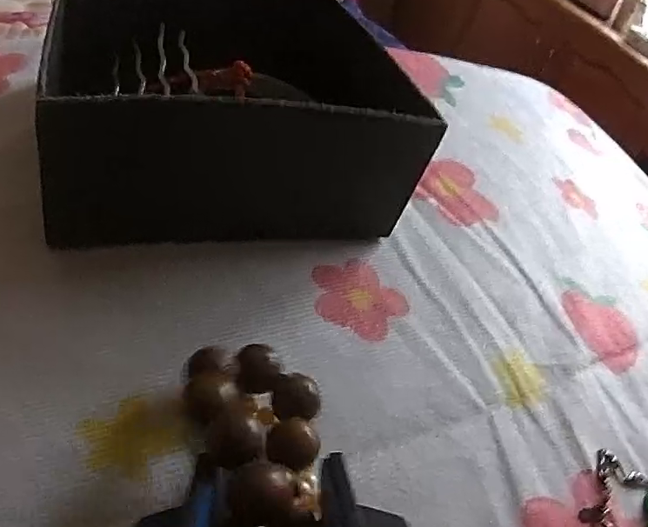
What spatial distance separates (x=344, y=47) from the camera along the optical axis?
229mm

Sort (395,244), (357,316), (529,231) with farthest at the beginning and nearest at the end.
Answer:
(529,231), (395,244), (357,316)

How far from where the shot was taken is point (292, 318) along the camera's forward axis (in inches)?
6.70

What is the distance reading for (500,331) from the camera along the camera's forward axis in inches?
7.78

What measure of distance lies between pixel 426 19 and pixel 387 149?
1.768 metres

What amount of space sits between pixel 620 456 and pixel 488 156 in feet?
0.598

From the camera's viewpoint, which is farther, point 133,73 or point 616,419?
point 133,73

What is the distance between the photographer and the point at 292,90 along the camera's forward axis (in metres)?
0.237

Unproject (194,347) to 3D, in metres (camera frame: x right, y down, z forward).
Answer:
(-0.038, 0.024, 0.152)

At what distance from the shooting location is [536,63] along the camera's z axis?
1.391 m

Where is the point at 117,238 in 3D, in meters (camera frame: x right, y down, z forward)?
(-0.066, -0.009, 0.165)

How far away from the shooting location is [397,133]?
6.66 inches

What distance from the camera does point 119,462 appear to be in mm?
121

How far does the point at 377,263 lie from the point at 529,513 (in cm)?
10.4

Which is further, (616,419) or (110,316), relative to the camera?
(616,419)

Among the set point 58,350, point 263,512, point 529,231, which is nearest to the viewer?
point 263,512

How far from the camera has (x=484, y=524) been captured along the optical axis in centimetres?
13.9

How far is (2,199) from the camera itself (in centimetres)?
16.8

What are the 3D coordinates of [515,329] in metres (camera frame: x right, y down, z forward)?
(0.076, 0.024, 0.202)

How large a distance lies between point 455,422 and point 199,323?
8.6cm

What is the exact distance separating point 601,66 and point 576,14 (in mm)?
168

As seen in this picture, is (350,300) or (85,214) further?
(350,300)

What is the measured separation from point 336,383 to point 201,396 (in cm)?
4.6
